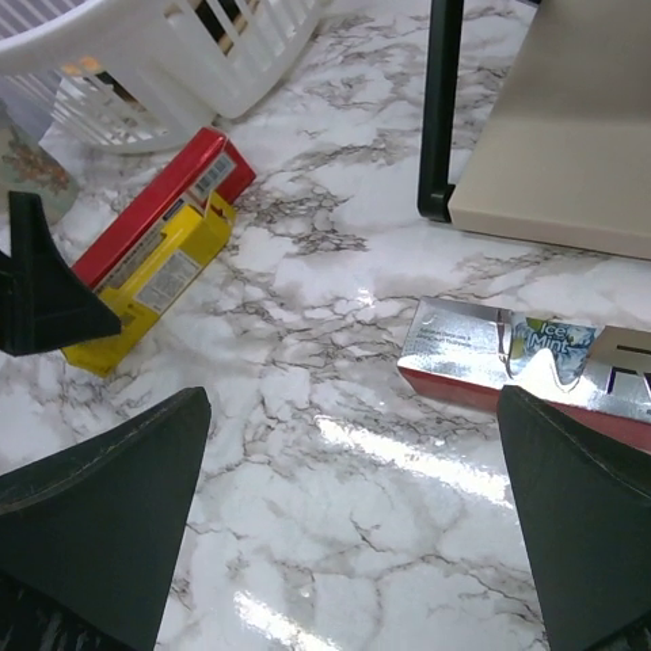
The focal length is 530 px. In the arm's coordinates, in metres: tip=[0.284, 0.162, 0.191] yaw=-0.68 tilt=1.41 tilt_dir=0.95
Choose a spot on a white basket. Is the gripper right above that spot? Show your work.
White basket: pixel (53, 48)
Going straight down, the gripper lands at: (481, 513)
Gap right in the image ≈ -0.268 m
Gap up in the image ≈ 0.349 m
Image right, in the arm's axes = (cos(yaw), sin(yaw)) = (cos(-0.68), sin(-0.68)) = (0.778, -0.629)
Image up, in the arm's axes = (-sin(yaw), cos(yaw)) = (0.629, 0.778)
Move = gap right × image right + gap up × image up = -0.268 × (0.778, -0.629) + 0.349 × (0.629, 0.778) = (0.011, 0.440) m
Goal = tip + move = (0.284, 0.162) + (0.011, 0.440) = (0.295, 0.602) m
Length of the move = √(0.011² + 0.440²) = 0.440 m
Lined up (within 0.02 m)? 0.440 ≥ 0.02, so no
